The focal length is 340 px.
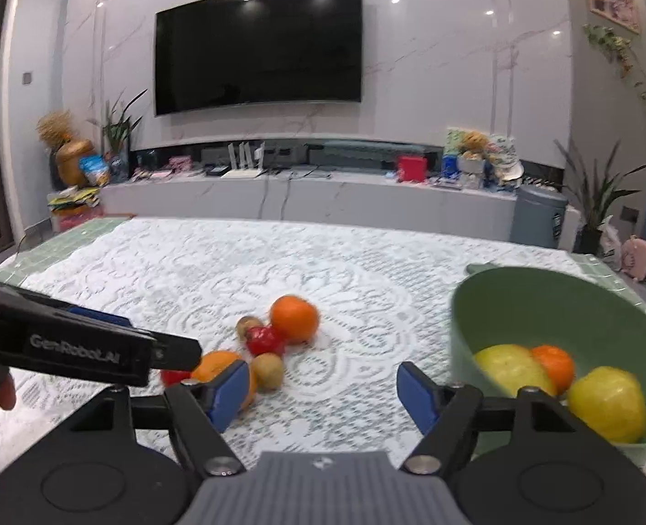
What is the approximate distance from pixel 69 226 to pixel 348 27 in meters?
2.06

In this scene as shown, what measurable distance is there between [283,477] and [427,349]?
0.27 meters

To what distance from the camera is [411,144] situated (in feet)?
5.72

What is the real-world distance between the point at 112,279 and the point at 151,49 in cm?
206.4

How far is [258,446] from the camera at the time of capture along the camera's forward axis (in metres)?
0.20

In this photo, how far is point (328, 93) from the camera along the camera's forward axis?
161.1 cm

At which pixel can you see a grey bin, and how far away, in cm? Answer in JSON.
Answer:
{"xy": [539, 216], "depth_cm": 126.1}

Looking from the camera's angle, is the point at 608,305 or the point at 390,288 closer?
the point at 608,305

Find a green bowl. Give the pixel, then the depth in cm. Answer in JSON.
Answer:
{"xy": [557, 298], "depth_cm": 25.2}

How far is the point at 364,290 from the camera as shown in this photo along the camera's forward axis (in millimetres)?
396

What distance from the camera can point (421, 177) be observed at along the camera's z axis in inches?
65.04

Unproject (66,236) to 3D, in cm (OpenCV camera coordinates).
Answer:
(-57.9, -7.0, 61.5)

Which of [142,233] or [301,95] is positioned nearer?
[142,233]

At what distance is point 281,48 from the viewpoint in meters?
1.54

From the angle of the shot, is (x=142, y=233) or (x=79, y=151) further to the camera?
(x=79, y=151)

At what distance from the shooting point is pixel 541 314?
10.23 inches

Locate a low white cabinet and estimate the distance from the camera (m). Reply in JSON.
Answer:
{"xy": [329, 198], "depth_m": 1.650}

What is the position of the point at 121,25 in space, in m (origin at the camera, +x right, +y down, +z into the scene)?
(-1.381, -1.679, 1.628)

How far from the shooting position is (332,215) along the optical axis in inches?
66.02

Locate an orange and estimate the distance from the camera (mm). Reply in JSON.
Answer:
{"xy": [555, 365], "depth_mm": 204}

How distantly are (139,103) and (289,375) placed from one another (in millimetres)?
2297
